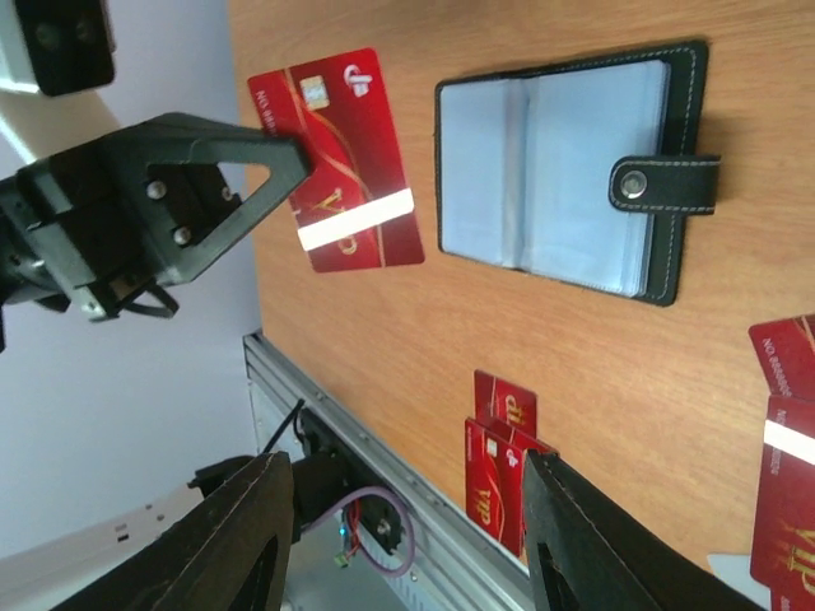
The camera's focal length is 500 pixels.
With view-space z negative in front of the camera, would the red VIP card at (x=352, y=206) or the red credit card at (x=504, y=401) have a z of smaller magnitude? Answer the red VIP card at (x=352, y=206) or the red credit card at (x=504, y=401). The red VIP card
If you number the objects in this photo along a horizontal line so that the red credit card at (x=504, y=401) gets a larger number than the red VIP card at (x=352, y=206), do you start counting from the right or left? Left
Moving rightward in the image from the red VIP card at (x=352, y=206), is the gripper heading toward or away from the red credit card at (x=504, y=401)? Toward
